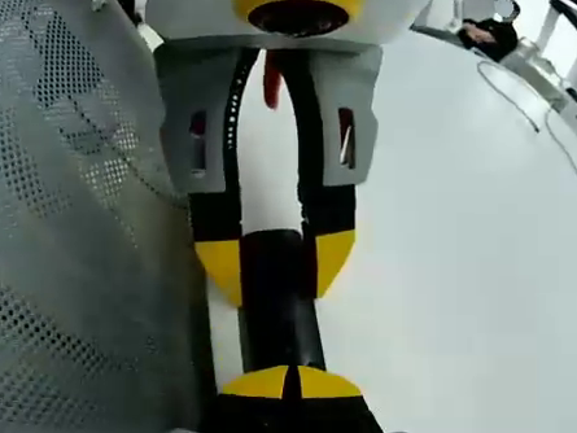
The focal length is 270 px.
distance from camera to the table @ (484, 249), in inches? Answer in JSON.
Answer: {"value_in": 7.7}
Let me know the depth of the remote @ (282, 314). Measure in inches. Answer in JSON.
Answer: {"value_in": 5.6}
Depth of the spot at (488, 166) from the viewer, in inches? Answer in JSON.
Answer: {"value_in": 10.4}
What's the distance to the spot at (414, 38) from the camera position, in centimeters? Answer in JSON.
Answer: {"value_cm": 54.9}
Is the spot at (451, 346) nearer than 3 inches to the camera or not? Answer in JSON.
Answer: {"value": false}
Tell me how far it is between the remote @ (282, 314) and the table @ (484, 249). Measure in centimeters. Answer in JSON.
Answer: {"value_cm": 18.7}
